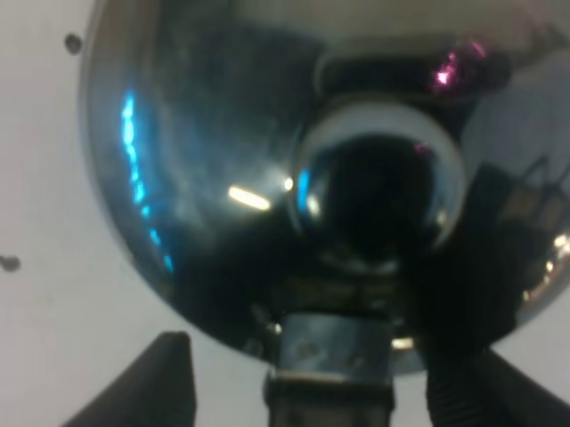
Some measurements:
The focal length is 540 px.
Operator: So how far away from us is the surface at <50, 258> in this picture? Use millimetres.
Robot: 183 millimetres
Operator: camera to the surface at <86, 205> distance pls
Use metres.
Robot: 0.175 metres
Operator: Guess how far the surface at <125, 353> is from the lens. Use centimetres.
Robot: 18.9 centimetres
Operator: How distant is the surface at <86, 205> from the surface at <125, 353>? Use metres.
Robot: 0.053 metres
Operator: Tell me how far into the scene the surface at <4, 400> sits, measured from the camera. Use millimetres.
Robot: 198 millimetres
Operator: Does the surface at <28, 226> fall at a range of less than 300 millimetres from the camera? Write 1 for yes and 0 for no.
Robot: 1
